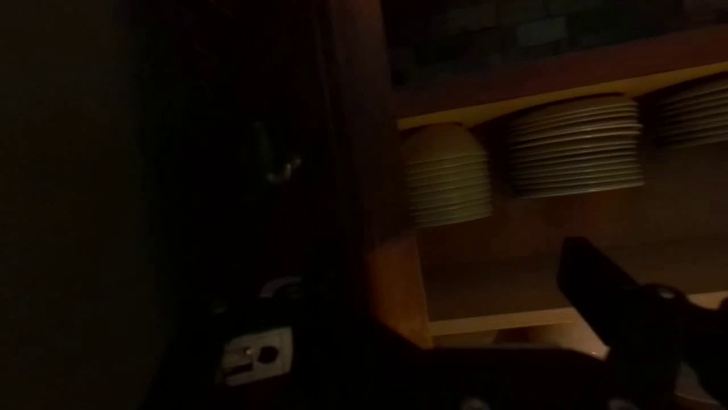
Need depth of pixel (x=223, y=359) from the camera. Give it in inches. 3.6 in
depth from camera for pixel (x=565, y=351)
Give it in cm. 9.6 cm
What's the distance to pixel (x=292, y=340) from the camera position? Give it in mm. 114 mm
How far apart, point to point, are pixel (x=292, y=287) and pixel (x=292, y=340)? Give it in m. 0.014 m
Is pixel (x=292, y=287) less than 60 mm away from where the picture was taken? no
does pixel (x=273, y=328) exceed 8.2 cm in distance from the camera yes
